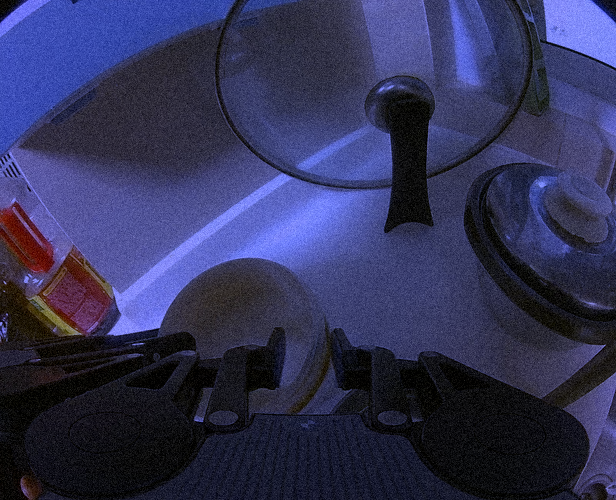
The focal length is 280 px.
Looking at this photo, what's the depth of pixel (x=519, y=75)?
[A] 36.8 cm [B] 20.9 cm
[B] 20.9 cm
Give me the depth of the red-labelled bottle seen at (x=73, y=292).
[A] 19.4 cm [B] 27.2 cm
[B] 27.2 cm
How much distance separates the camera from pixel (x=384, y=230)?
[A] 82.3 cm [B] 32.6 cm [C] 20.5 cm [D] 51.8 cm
[B] 32.6 cm
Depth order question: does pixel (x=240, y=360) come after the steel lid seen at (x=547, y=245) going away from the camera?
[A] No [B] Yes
[A] No
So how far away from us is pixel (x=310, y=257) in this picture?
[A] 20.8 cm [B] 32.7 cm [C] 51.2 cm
[B] 32.7 cm
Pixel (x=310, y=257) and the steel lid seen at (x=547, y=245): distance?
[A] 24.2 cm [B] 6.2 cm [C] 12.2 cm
[A] 24.2 cm
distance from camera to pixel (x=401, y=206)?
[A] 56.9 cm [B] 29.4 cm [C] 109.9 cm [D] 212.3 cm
[B] 29.4 cm
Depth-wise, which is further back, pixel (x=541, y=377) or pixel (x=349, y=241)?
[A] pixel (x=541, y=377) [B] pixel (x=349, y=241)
[B] pixel (x=349, y=241)
